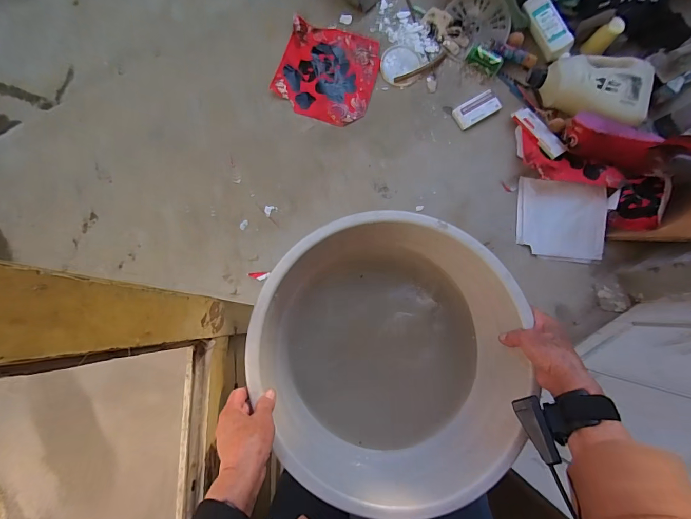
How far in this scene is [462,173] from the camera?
1210 mm

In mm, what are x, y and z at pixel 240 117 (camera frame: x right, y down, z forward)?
(-343, -464, 1224)

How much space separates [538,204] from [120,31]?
1525mm

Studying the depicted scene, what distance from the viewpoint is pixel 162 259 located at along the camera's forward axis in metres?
1.179

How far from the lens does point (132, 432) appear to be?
3.672 ft

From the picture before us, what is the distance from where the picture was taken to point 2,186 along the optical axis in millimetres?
1191

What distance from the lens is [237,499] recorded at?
1.133 feet

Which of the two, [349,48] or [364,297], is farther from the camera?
[349,48]

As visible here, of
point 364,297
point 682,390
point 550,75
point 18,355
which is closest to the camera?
point 18,355

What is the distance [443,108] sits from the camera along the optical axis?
4.144 feet

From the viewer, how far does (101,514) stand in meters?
1.099

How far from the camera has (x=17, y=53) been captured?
4.226ft

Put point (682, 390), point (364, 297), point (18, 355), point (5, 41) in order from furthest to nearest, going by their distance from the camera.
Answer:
point (5, 41) → point (682, 390) → point (364, 297) → point (18, 355)

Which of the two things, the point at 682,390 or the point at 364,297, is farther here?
the point at 682,390

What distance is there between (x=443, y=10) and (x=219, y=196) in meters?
0.974

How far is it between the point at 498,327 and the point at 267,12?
50.88 inches

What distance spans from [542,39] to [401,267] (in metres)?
1.176

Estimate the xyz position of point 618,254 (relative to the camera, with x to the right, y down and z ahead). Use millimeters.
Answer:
(853, -17, 1169)

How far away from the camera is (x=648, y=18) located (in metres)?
1.258

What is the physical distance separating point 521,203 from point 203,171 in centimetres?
103.1

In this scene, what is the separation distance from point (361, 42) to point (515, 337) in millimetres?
1181

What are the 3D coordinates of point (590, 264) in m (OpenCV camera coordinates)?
(0.758, 0.015, 1.161)
